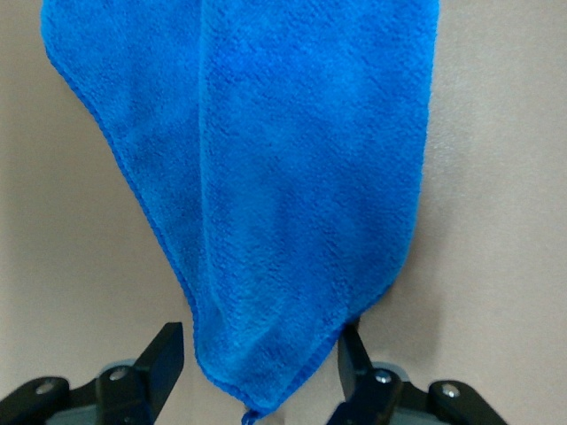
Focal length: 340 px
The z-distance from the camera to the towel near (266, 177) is 13.2 cm.
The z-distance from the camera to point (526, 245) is 13.2 cm.
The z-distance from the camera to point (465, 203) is 13.5 cm.
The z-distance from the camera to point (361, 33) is 12.2 cm.
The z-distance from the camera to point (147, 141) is 15.1 cm.
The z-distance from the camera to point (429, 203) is 13.8 cm.
